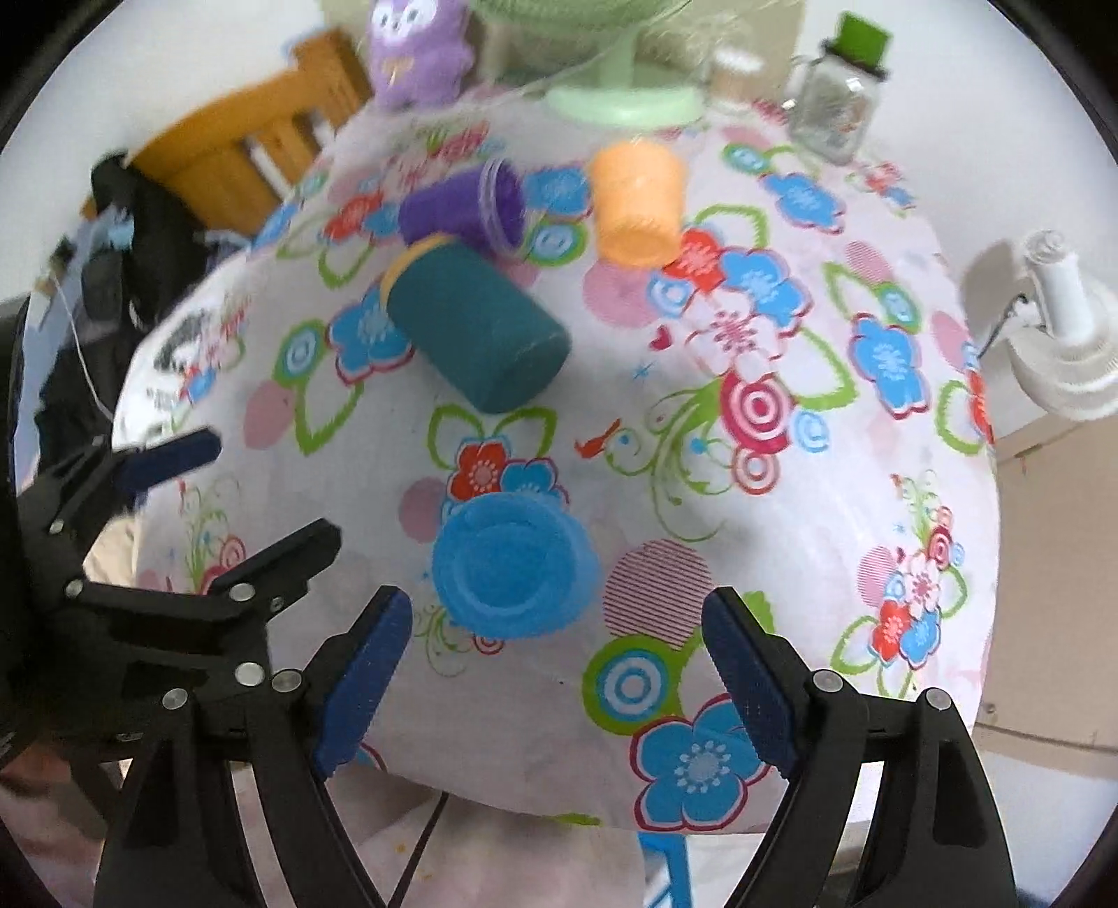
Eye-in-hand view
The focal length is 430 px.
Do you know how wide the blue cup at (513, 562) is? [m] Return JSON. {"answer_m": 0.060}
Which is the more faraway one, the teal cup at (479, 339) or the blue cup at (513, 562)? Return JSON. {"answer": "teal cup"}
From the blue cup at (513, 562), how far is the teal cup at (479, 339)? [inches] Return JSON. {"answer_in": 4.5}
